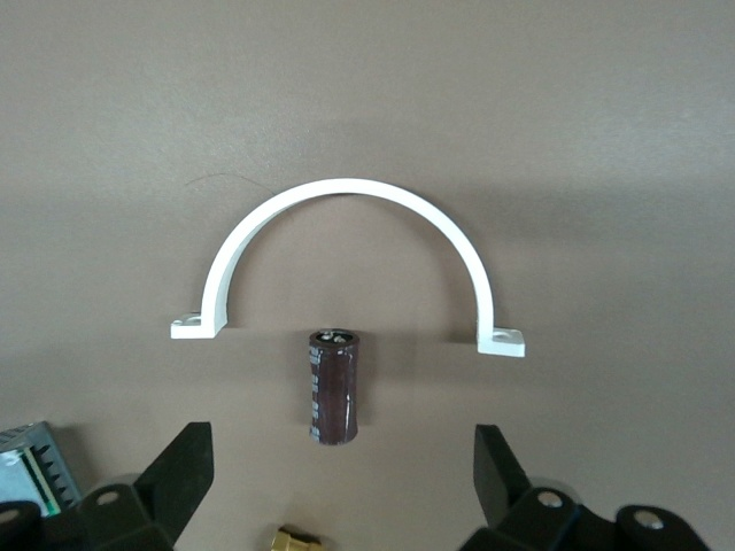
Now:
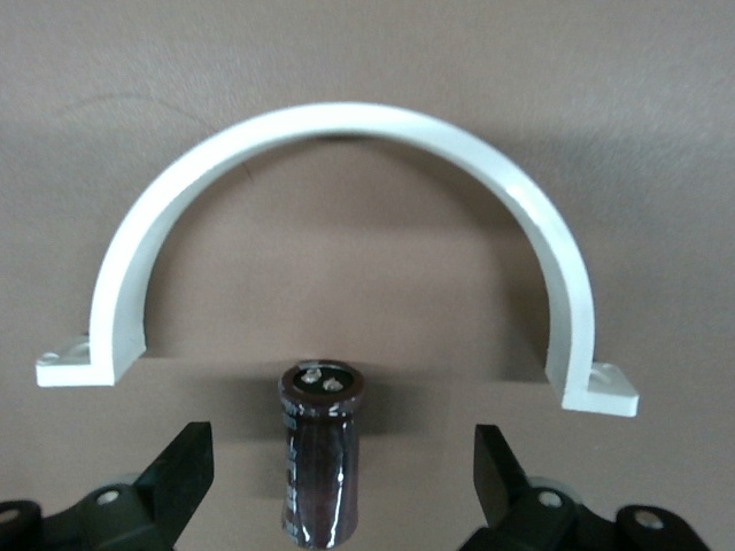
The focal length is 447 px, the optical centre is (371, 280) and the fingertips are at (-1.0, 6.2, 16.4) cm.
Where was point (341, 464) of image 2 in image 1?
[346, 388]
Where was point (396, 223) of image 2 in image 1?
[377, 243]
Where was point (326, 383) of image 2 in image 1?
[336, 339]
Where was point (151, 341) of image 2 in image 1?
[230, 317]
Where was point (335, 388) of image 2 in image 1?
[341, 341]
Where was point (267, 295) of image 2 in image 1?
[300, 288]
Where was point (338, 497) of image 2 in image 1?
[344, 410]
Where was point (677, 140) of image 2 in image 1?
[544, 190]
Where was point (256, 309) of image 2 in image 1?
[294, 297]
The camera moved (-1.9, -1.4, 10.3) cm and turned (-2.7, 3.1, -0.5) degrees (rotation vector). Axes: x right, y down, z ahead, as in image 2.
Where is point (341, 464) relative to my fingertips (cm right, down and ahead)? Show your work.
In image 1: (346, 388)
Lens distortion: small
Without the rotation = (346, 388) rotated by (2.7, -3.1, 0.5) degrees = (321, 366)
Shift in y = 366 - 464 = -98 px
Pixels from centre = 366 - 280 = 86 px
Depth = (focal length × move down - pixels from centre × move ahead) / shift = (447 × (-1.4) - 86 × 10.3) / (-98) = (-625.8 - 885.8) / (-98) = -1511.6 / (-98) = 15.4 cm
Right of the camera = (x - centre x) × depth / focal length = (341 - 371) × 15.4 / 447 = -1.0 cm
Down from the camera = (y - centre y) × depth / focal length = (464 - 280) × 15.4 / 447 = 6.3 cm
From the fingertips = (right, down, depth) - fingertips = (-1.0, 6.3, 15.4) - (-1.0, 6.2, 16.4) = (0.0, 0.1, -1.0) cm
Is that point where the fingertips would close? yes
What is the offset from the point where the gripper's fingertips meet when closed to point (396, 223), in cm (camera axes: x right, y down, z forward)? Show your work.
In image 1: (377, 243)
Lens distortion: small
Without the rotation = (377, 243) rotated by (2.7, -3.1, 0.5) degrees = (353, 222)
Shift in x = 353 - 396 = -43 px
Pixels from centre = 353 - 371 = -18 px
Depth = (focal length × move right - pixels from centre × move ahead) / shift = (447 × (-1.9) - (-18) × 10.3) / (-43) = (-849.3 - (-185.4)) / (-43) = -663.9 / (-43) = 15.4 cm
Right of the camera = (x - centre x) × depth / focal length = (396 - 371) × 15.4 / 447 = 0.9 cm
Down from the camera = (y - centre y) × depth / focal length = (223 - 280) × 15.4 / 447 = -2.0 cm
From the fingertips = (right, down, depth) - fingertips = (0.9, -2.0, 15.4) - (-1.0, 6.2, 16.4) = (1.9, -8.2, -1.0) cm
Is that point where the fingertips would close? no
